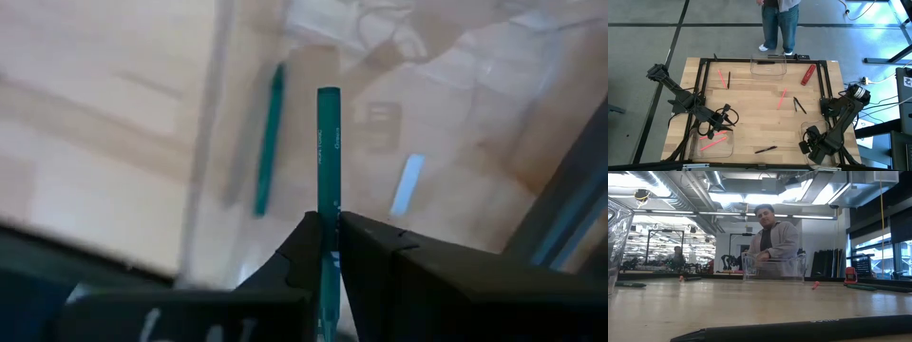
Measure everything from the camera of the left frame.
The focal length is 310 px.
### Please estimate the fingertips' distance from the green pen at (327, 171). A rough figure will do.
Something like 2 centimeters.

